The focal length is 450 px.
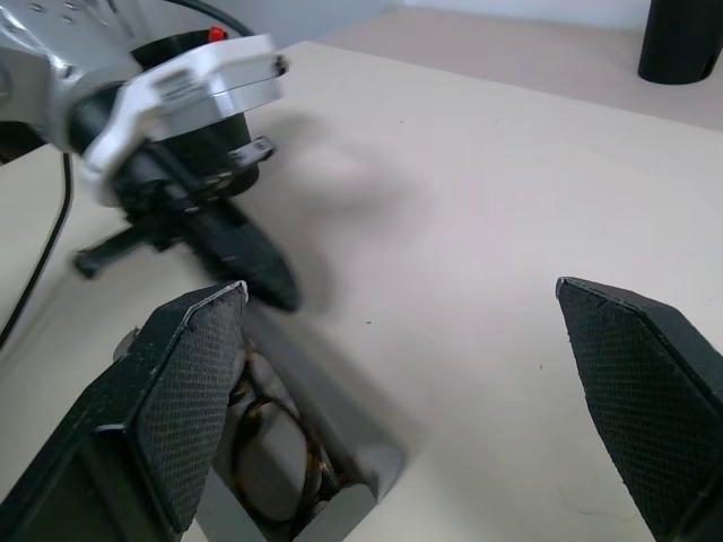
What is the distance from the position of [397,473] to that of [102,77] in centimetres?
24.5

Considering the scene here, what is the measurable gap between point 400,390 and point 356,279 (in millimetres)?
83

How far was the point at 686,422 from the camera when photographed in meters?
0.06

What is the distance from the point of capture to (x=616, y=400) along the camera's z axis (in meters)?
0.08

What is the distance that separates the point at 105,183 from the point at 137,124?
0.138 ft

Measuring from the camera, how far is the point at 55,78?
22.4 cm

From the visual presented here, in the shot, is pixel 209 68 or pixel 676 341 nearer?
pixel 676 341

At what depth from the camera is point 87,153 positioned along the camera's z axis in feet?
0.74

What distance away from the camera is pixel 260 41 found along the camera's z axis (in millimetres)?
191

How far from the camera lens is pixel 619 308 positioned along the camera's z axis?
0.08 metres

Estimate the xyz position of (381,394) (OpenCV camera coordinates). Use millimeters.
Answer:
(12, 61, 219)

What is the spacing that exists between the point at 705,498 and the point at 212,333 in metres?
0.08

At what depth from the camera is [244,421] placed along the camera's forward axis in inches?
8.87

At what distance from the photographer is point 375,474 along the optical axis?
19.4cm

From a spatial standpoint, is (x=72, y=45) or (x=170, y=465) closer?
(x=170, y=465)

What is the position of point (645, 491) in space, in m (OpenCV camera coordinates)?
(0.046, 0.035, 0.069)

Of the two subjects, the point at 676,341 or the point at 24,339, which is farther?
the point at 24,339
